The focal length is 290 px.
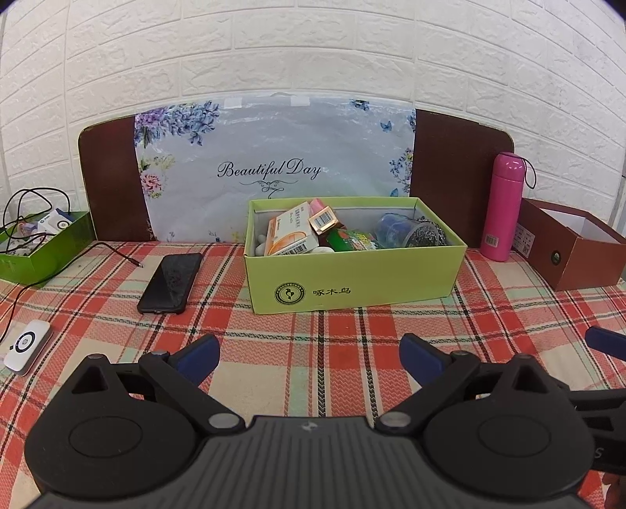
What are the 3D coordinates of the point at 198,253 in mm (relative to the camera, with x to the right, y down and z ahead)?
(-184, -18, 463)

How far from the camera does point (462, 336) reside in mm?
325

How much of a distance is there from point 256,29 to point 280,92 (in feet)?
0.407

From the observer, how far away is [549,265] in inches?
15.50

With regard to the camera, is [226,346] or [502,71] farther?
[502,71]

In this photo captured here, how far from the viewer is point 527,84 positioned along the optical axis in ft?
1.169

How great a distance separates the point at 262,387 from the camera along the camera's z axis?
0.883ft

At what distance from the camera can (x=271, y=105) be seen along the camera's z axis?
402 mm

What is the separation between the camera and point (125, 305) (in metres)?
0.356

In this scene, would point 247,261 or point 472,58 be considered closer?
point 247,261

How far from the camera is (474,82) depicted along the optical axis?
0.376 meters

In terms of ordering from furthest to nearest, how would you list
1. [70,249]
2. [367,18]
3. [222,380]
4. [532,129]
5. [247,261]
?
[70,249], [532,129], [367,18], [247,261], [222,380]

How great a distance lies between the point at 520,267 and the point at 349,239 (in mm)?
357

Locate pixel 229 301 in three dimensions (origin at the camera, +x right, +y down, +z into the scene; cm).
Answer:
(-10.5, 4.9, 37.4)

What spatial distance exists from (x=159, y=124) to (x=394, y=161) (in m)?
0.405

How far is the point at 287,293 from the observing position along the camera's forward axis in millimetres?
340

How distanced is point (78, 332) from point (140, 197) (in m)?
0.285

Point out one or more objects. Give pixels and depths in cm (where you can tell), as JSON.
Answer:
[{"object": "light green box", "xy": [360, 274], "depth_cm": 33.7}, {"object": "dark green tray", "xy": [45, 249]}, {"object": "green packet", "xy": [352, 239], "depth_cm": 35.8}, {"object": "orange-and-white carton", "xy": [292, 235], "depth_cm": 35.5}, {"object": "black phone", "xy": [170, 282], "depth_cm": 39.5}, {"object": "steel scourer", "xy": [427, 235], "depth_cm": 37.7}]
